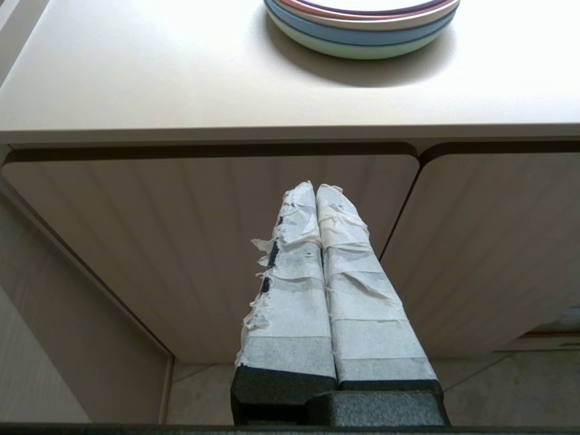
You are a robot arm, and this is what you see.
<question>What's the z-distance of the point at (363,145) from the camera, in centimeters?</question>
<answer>The point at (363,145) sits about 37.7 cm away.</answer>
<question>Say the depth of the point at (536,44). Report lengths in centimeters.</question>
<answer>Approximately 41.7 cm.</answer>
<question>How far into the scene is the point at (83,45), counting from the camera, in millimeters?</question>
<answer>Close to 402 mm.</answer>
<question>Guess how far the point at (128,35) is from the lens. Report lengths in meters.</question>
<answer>0.410 m or so.</answer>
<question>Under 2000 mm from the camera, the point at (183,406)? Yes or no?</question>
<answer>yes</answer>
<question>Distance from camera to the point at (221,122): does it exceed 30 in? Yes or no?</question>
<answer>no</answer>
